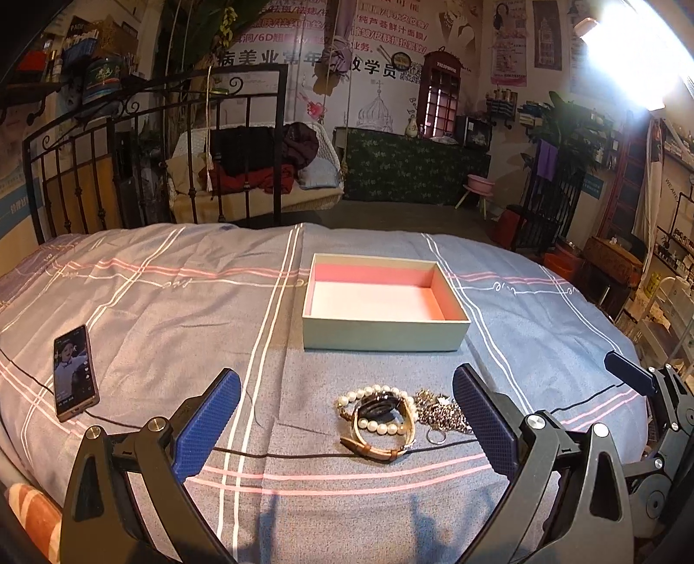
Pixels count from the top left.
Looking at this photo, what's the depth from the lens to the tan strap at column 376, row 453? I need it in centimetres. about 18.8cm
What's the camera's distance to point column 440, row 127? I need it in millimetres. about 2674mm
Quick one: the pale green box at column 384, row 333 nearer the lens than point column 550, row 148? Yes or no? yes
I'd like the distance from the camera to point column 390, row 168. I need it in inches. about 97.2in
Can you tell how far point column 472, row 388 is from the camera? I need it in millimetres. about 91mm
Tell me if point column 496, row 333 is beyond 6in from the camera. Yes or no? yes
